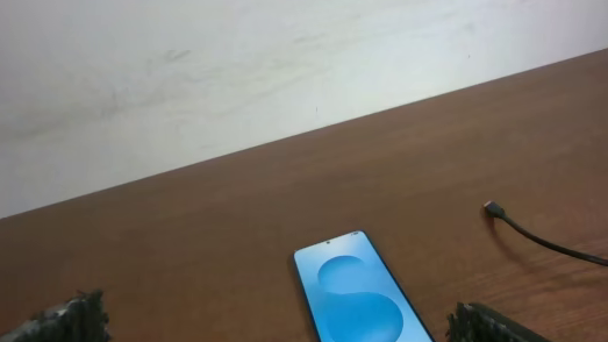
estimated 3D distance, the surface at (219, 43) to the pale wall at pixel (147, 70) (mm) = 112
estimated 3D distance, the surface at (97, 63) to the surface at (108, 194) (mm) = 201
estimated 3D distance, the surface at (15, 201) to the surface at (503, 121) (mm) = 756
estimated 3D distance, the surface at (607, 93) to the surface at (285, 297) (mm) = 524
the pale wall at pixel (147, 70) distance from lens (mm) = 546
